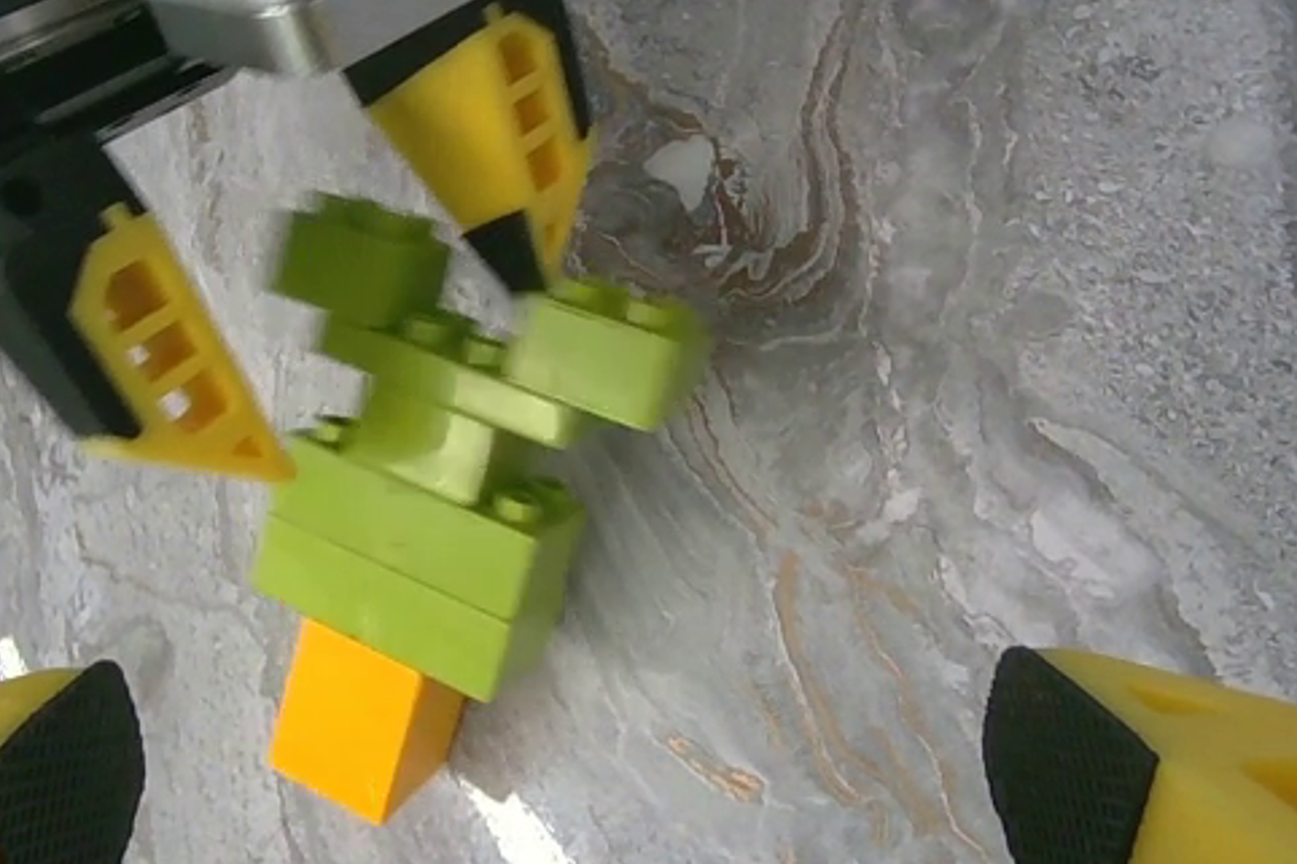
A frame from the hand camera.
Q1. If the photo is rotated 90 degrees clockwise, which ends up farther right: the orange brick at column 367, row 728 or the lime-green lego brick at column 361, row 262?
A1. The lime-green lego brick

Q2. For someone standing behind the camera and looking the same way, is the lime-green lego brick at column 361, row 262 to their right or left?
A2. Left

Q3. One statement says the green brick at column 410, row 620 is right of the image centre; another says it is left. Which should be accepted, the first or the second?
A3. The second

